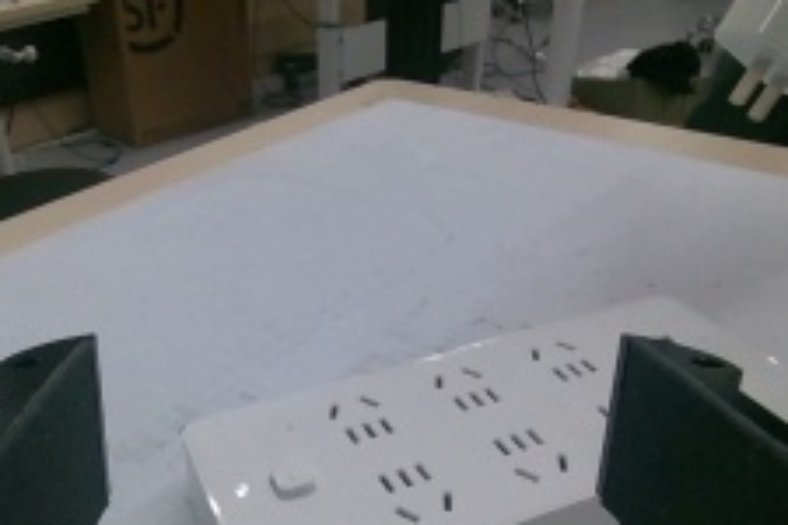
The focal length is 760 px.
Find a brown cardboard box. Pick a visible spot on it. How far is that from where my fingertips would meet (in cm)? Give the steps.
Where the fingertips would meet: at (352, 428), depth ≈ 11.4 cm
Brown cardboard box: at (166, 47), depth ≈ 255.9 cm
Forward = object depth - fingertip depth = 255.9 - 11.4 = 244.5 cm
Right of the fingertips ≈ -42.0 cm
Down from the fingertips ≈ -112.6 cm
Distance = √(forward² + right² + down²) = √(244.5² + (-42.0)² + (-112.6)²) = 272.4 cm
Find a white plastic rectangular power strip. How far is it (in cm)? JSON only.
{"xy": [397, 484], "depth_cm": 23.8}
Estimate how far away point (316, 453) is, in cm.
25.1
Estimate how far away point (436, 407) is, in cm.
26.7
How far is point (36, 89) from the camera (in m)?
2.574
